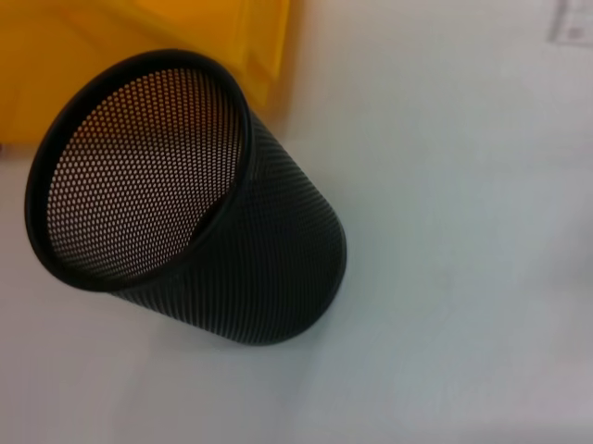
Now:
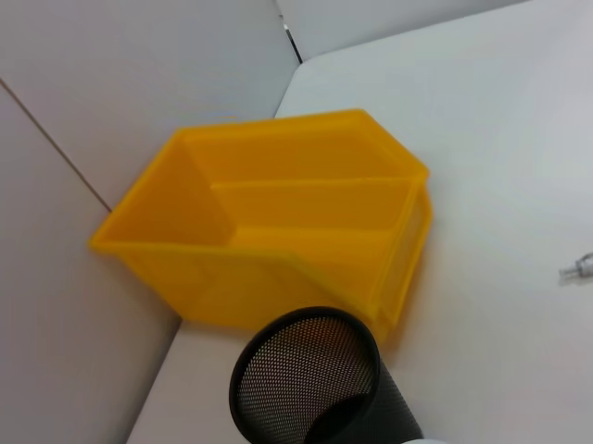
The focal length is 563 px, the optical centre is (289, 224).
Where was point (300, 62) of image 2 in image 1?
out of view
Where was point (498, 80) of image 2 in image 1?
out of view
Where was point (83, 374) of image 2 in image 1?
out of view
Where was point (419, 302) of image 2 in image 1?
[306, 46]
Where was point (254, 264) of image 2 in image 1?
[33, 16]
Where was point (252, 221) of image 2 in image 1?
out of view
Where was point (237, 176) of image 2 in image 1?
out of view
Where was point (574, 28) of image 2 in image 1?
out of view
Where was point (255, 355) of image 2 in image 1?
[63, 155]
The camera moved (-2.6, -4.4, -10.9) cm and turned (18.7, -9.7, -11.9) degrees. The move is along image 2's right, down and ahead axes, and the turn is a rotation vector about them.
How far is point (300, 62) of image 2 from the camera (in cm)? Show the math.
Match in image 1: out of view, so can't triangulate
Estimated depth ≈ 78.6 cm
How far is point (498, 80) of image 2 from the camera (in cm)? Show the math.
Match in image 1: out of view, so can't triangulate
Estimated depth ≈ 56.9 cm
